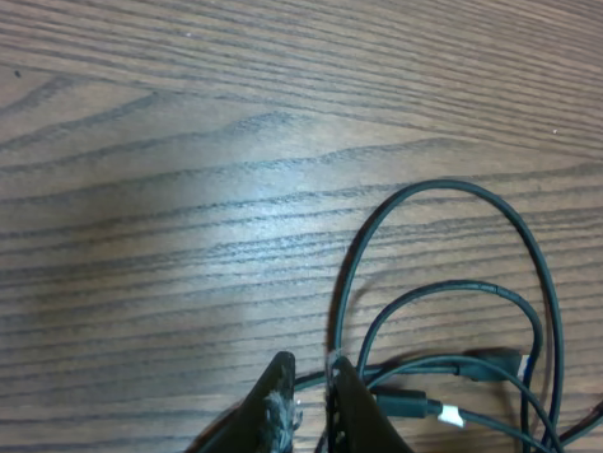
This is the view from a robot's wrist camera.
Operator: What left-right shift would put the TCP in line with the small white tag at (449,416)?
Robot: 2.5 inches to the right, roughly.
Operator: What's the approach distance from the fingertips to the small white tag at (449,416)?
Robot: It's 2.6 inches.
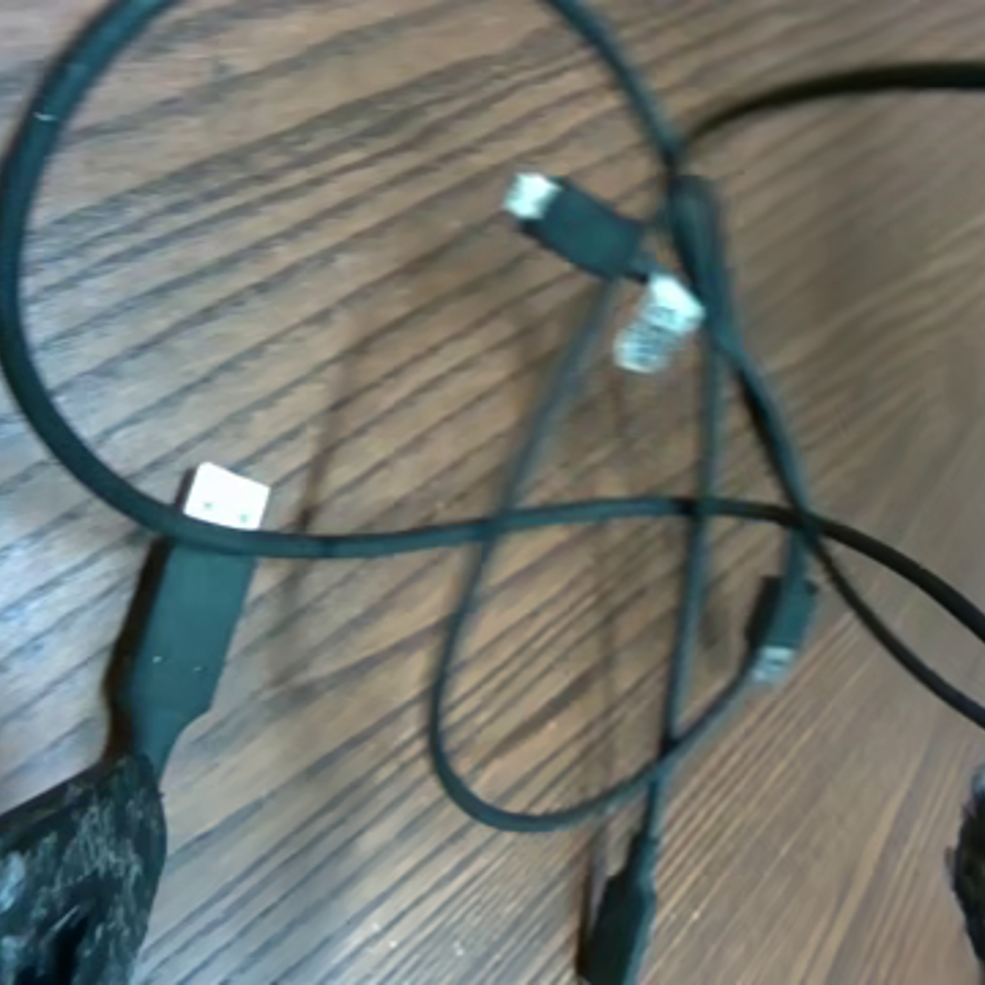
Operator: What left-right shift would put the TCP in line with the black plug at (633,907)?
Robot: 0.6 inches to the right, roughly.
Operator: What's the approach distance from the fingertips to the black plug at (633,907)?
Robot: It's 2.8 inches.
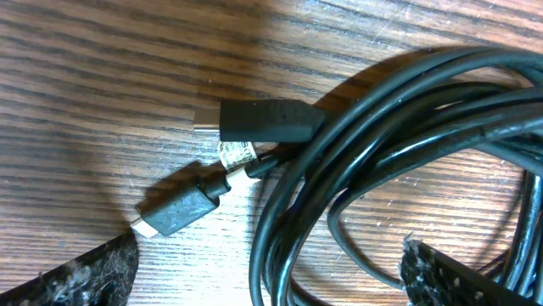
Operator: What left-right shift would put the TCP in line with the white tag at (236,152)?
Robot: 0.4 inches to the left, roughly.
